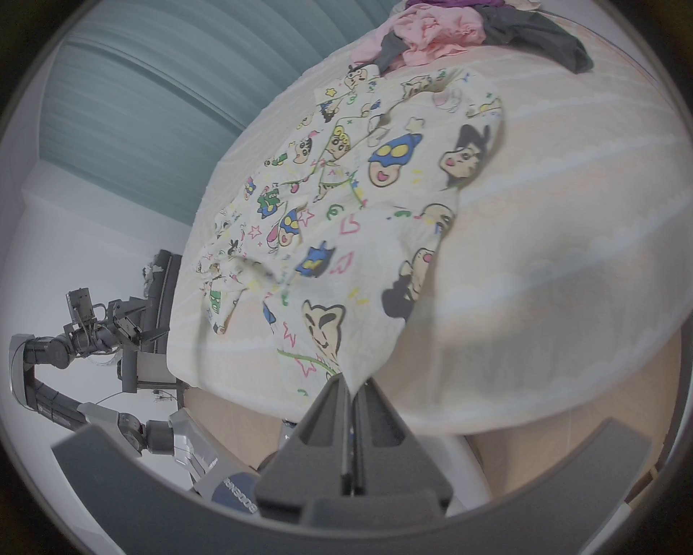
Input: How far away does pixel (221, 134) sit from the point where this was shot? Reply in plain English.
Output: Pixel (221, 134) sits about 1.120 m away.
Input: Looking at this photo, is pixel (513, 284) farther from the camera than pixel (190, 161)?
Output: Nope
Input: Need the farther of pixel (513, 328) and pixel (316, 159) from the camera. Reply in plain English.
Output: The more distant is pixel (316, 159).
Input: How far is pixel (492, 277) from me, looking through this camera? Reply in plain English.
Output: I'd say 0.104 m.
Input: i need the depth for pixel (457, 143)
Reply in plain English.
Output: Around 0.116 m.
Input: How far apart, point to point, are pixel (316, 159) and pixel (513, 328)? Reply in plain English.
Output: Best guess: 0.291 m.
